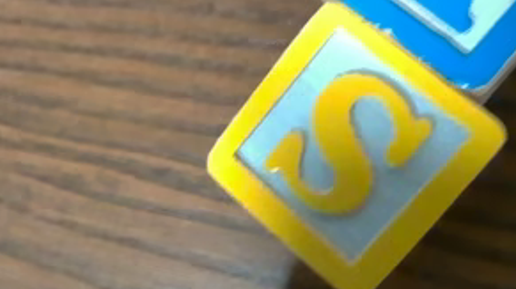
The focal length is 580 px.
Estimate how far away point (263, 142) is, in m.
0.080
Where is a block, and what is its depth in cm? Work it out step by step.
Location: (351, 149)
Edge pixels: (267, 77), (436, 220)
Size in pixels = √((436 - 267)² + (220 - 77)²) = 221 px
Real size ≈ 3.0 cm
Depth = focal length · real size / size in pixels = 580 · 3.0 / 221 = 7.9 cm
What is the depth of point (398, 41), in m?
0.074
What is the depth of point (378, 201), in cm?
7.5
